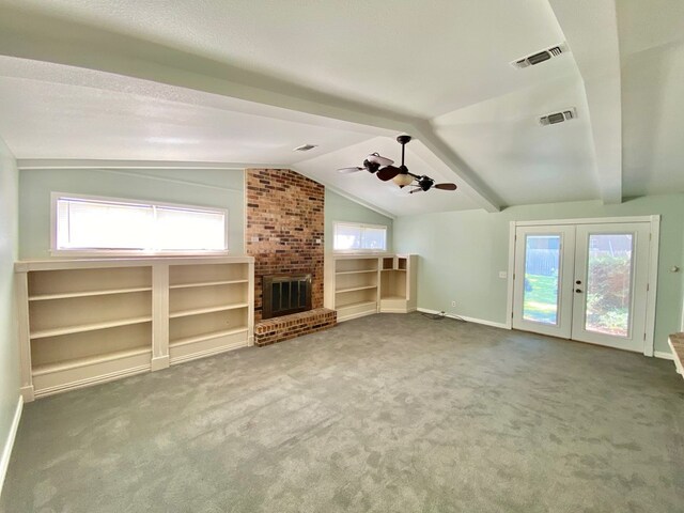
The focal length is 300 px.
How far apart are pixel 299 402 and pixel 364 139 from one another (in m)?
3.26

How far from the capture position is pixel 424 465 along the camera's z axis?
2219 millimetres

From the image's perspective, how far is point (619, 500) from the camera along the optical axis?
193 cm

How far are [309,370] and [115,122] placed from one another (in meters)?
3.32

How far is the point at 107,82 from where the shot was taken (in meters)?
1.79

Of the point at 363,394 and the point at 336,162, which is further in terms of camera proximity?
the point at 336,162

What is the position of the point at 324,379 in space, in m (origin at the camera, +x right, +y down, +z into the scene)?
(-0.21, 1.50, 3.63)

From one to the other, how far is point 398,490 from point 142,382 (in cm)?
315

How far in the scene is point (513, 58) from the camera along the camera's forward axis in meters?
2.08

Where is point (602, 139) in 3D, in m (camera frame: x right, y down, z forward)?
(2.70, -1.21, 3.09)

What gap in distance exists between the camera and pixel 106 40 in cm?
159

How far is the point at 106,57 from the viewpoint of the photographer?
1.67 metres

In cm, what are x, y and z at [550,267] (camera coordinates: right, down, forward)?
(388, 21, 554)

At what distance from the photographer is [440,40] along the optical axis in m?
1.82

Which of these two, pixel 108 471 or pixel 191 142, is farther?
pixel 191 142

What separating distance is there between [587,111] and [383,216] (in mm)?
5049

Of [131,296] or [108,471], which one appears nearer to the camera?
[108,471]

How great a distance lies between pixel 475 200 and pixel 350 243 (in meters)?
2.81

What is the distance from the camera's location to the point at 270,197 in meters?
5.50

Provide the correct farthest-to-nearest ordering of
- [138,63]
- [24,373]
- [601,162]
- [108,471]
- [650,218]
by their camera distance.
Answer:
[650,218] > [601,162] > [24,373] > [108,471] > [138,63]

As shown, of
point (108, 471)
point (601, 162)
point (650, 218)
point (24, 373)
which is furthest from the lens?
point (650, 218)

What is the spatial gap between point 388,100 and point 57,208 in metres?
3.90

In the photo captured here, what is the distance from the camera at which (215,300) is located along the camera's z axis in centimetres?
480
